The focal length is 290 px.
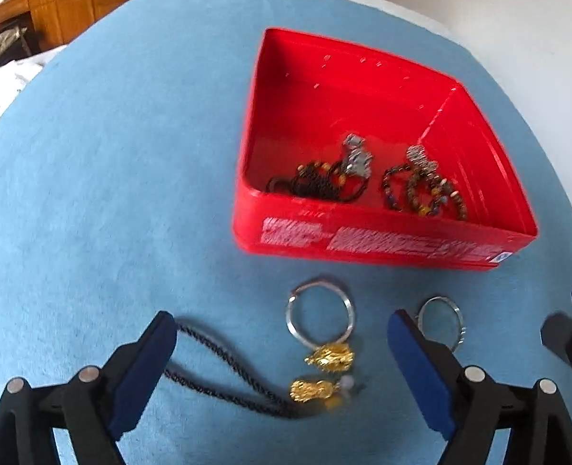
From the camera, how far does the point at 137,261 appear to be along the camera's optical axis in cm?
18.0

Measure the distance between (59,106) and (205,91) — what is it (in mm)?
183

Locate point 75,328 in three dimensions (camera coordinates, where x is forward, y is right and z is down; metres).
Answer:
(0.147, -0.138, 0.063)

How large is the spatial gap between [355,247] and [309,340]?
67mm

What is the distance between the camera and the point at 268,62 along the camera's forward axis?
279 millimetres

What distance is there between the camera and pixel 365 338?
7.21 inches

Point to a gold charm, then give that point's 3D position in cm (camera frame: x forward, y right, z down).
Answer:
[312,390], at (15.8, 1.6, 9.5)

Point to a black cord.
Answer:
[214,369]

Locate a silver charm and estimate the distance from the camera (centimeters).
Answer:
(357,162), 22.7 centimeters

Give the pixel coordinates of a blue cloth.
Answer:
(100, 193)

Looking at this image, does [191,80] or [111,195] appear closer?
[111,195]

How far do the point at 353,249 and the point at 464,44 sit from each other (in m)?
1.101

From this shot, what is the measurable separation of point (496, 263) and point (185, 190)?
27.6 centimetres

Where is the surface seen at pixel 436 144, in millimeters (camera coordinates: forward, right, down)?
(309, 183, -107)

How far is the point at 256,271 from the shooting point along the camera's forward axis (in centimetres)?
19.3

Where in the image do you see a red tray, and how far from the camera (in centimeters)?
(376, 243), 18.2 centimeters

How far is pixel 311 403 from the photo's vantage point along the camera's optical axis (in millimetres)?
155

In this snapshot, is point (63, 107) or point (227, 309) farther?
point (63, 107)

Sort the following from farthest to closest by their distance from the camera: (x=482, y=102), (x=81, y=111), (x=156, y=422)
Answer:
(x=482, y=102)
(x=81, y=111)
(x=156, y=422)

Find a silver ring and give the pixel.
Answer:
(320, 312)

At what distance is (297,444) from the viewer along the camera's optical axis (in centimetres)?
14.1

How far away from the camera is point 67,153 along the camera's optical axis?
0.212m

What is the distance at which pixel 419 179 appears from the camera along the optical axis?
0.854 ft
